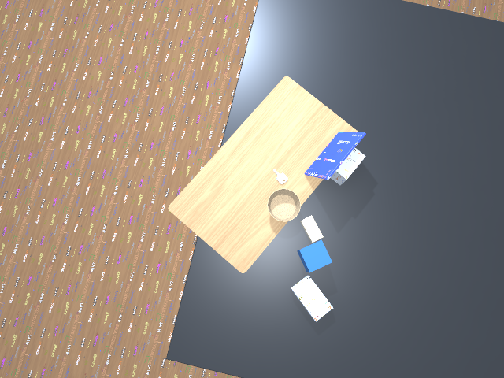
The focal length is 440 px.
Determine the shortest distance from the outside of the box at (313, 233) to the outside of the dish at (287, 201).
0.02 meters.
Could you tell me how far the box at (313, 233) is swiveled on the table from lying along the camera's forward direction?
30°.
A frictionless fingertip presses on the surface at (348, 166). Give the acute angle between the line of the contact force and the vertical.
0°.
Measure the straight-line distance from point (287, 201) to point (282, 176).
0.07 meters.
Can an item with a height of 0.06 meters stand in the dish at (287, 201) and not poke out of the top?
Nope.
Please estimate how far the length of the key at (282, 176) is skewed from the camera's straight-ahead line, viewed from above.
44°.
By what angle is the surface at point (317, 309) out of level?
0°.
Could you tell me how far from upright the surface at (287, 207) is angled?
90°.
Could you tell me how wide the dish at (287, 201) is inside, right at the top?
0.08 meters.
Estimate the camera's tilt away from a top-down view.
11°.
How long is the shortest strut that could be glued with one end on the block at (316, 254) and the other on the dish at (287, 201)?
0.07 meters.
